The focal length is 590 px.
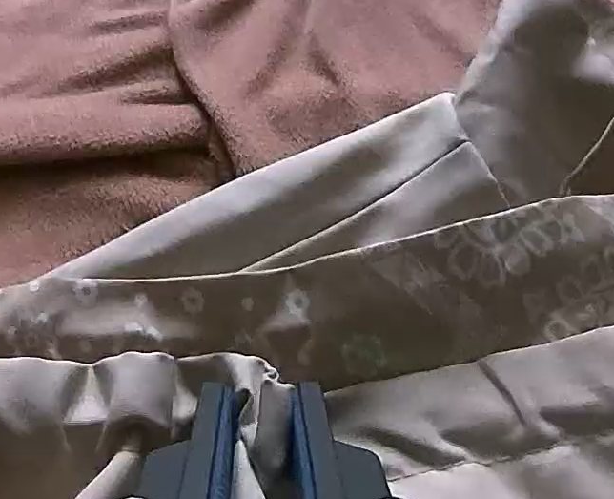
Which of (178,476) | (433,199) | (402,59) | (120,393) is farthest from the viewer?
(402,59)

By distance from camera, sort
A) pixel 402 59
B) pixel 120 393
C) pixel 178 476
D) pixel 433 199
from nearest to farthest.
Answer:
pixel 178 476 < pixel 120 393 < pixel 433 199 < pixel 402 59

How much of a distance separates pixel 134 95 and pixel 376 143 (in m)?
0.075

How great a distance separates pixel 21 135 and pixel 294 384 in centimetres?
10.5

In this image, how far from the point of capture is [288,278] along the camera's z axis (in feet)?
0.402

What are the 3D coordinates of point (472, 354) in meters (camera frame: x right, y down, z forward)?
(0.035, 0.022, 0.120)

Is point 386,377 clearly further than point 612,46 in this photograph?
No

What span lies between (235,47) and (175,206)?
0.060 meters

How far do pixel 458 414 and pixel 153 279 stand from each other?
0.070 metres

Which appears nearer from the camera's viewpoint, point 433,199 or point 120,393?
point 120,393

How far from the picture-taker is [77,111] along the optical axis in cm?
15.7

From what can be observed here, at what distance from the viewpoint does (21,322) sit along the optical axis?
0.118 metres

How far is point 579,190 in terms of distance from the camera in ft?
0.466

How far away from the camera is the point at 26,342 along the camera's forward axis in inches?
4.57

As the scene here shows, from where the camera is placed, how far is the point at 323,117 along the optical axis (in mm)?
162

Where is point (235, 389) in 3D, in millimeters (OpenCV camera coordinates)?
(-14, 28, 113)

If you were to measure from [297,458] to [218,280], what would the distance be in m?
0.045

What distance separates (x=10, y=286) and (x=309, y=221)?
71 mm

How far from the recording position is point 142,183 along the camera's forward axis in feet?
0.499

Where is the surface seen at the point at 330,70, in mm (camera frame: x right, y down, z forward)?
(8, -54, 173)

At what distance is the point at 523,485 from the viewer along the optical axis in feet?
0.342

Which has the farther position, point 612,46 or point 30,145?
point 612,46

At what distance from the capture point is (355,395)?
11.5 cm
